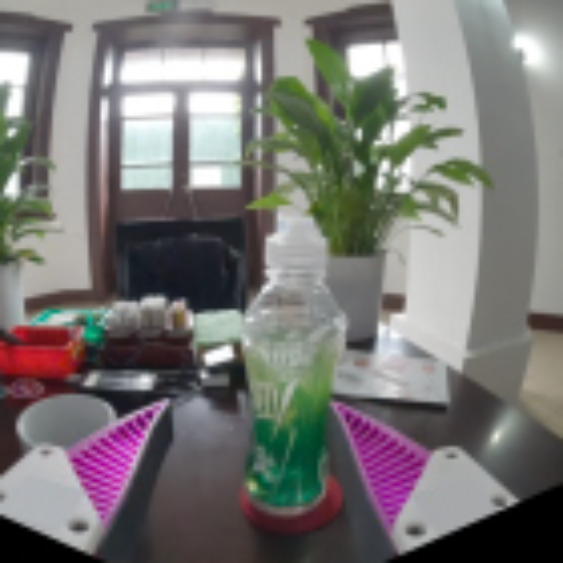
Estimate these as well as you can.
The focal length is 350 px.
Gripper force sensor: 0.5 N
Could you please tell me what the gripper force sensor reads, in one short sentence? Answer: The gripper force sensor reads 0.5 N.
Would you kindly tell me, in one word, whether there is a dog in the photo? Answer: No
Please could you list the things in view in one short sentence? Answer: I can see a bottle, a white cup, a red container, potted plants, a black chair, a door and a dark table.
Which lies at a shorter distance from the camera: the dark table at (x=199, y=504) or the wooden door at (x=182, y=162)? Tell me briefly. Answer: That's the dark table.
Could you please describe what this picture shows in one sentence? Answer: A clear plastic bottle with green coloring stands on a red disc on a dark table between two gripper fingers, with potted plants and a wooden-framed glass door in the background.
